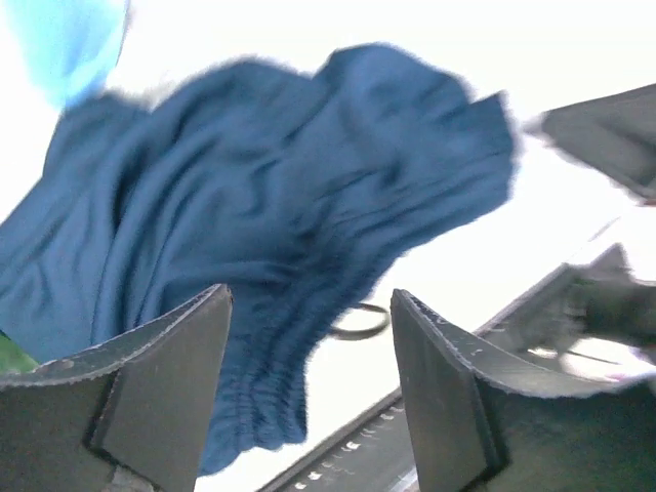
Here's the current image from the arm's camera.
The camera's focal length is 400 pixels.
Which of the two, the point at [100, 428] or the shorts at [268, 205], is further from the camera?
the shorts at [268, 205]
Depth reading at the point at [377, 249]?
27.1 cm
What distance is the point at [467, 293] from the camera at?
39.1 cm
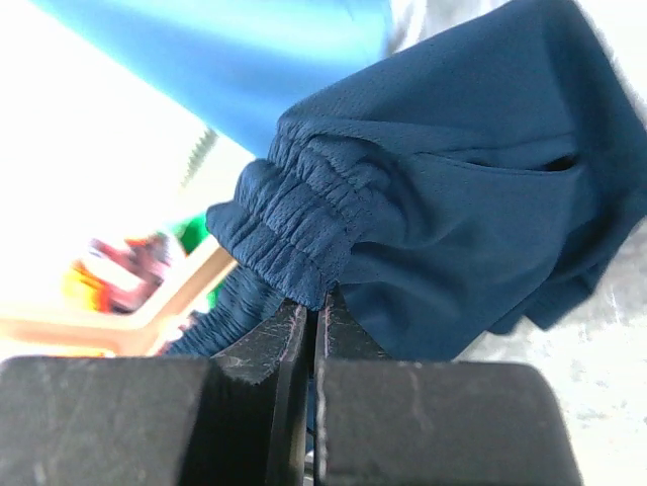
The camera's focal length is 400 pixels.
Which of the two, the point at [515, 231] or the point at [471, 164], is further from the camera?
the point at [515, 231]
Depth reading at the shorts at [455, 192]?
17.1 cm
What distance is the point at [300, 337] from the camera at?
9.2 cm
